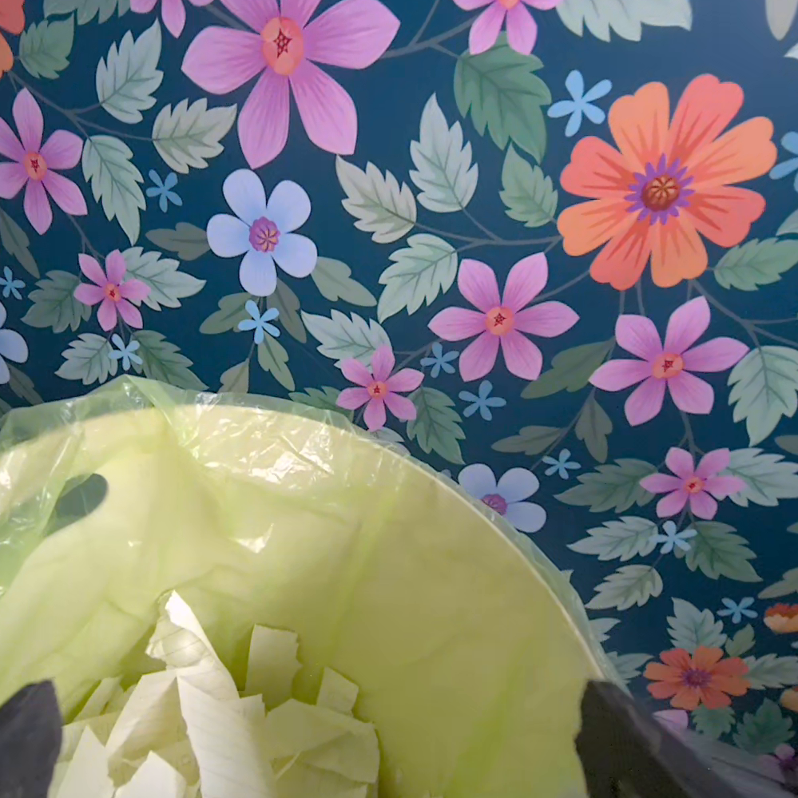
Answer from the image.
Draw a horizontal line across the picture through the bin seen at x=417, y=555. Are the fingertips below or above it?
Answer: below
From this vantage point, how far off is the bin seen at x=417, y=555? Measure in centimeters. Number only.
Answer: 27.5
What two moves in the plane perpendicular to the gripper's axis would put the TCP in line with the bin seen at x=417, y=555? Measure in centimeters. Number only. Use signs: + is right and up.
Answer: (4.6, -9.9)
